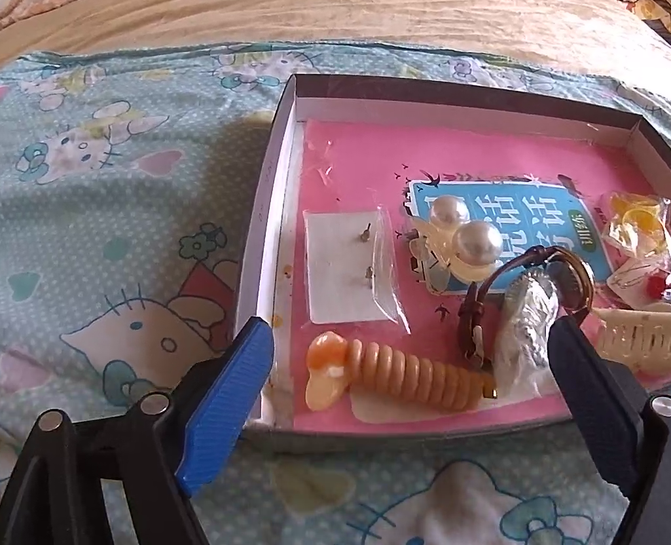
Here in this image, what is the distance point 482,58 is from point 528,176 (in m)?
0.192

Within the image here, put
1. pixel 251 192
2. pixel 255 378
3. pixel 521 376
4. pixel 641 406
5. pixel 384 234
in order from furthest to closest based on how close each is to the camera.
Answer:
pixel 251 192 → pixel 384 234 → pixel 521 376 → pixel 255 378 → pixel 641 406

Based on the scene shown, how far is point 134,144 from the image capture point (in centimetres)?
25.3

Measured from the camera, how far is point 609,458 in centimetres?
6.3

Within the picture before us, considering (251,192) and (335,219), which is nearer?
(335,219)

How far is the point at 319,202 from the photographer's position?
22.9 cm

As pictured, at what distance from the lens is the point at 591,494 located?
0.137m

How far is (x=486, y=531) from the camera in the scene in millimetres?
133

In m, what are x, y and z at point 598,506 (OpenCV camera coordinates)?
(0.111, 0.114, 0.133)

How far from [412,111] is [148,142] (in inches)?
7.52

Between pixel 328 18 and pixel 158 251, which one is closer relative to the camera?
pixel 158 251

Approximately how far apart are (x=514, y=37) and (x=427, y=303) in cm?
43.4

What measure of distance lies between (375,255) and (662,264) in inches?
6.55

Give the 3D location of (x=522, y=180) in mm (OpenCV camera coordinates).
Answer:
(123, -60, 242)

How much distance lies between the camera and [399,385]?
15.4cm

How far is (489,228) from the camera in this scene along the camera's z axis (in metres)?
0.174

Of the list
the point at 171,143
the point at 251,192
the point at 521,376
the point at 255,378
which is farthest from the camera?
the point at 171,143

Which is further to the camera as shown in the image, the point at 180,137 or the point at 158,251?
the point at 180,137

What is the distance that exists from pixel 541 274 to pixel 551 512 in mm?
111

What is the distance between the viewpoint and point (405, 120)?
0.271 m

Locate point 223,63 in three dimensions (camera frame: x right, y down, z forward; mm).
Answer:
(-111, -186, 327)

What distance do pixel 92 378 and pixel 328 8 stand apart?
0.471 m

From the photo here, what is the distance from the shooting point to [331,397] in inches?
6.16
